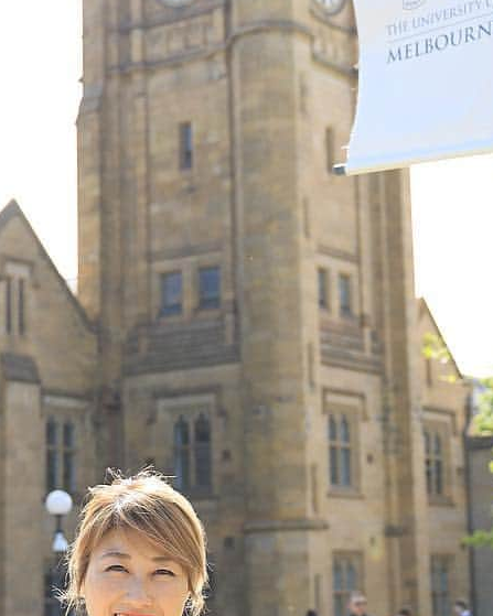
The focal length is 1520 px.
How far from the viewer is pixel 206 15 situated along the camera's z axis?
44.1 m

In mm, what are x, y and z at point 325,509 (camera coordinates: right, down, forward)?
(2103, 5356, 40076)

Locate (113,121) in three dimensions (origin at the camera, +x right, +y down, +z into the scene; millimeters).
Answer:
(-3889, -5440, 45058)

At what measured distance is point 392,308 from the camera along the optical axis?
1746 inches

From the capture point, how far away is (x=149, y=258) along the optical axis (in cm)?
4377

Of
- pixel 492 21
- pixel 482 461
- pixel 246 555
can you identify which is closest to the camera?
pixel 492 21

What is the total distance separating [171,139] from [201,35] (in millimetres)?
3111

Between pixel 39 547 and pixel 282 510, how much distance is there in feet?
21.4

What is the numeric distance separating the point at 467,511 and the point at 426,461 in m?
2.52

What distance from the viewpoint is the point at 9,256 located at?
1621 inches

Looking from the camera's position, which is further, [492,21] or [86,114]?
[86,114]

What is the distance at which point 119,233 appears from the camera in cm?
4438

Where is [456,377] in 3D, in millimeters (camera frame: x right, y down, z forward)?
(5305, 1756, 38231)

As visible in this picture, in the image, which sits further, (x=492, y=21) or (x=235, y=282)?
(x=235, y=282)

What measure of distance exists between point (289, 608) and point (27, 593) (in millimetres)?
6807

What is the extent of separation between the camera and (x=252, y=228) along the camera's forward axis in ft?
135

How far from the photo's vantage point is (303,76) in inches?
1657

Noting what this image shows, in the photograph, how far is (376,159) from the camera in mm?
4932

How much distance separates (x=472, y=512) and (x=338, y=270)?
37.7 ft

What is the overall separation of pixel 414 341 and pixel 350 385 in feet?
9.94

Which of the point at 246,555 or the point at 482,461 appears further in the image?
the point at 482,461

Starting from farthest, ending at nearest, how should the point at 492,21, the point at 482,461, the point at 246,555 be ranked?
the point at 482,461
the point at 246,555
the point at 492,21

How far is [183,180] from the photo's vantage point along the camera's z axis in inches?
1718
